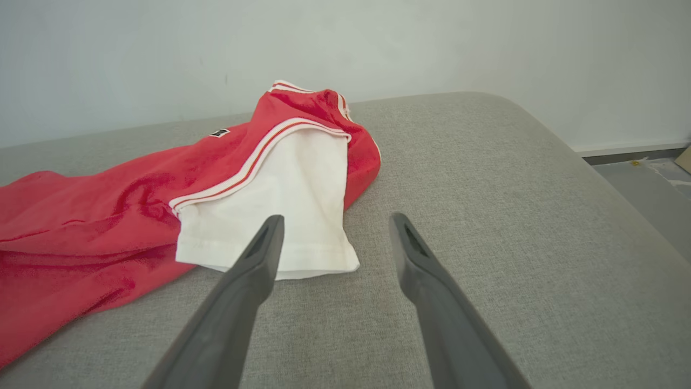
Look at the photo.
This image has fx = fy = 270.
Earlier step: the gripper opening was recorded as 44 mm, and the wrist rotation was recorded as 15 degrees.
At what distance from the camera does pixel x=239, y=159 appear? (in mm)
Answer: 220
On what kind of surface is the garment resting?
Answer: The garment is resting on a grey, fabric-like surface with a rounded corner.
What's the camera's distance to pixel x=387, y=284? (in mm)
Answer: 197
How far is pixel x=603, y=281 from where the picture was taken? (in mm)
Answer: 197
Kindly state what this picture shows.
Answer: The picture shows two dark gripper fingers in front of a red and white garment lying on a grey surface beside a pale wall.
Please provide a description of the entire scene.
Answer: A red garment with a white section and striped trim lies loosely spread on a grey, fabric-like surface, extending out of view on the left. Two dark gripper fingers reach in from the bottom of the view. A pale wall stands behind the surface, and a small area of grey floor is visible on the right.
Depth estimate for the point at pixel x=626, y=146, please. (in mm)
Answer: 705
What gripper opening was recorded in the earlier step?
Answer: The recorded gripper opening was 44 mm.
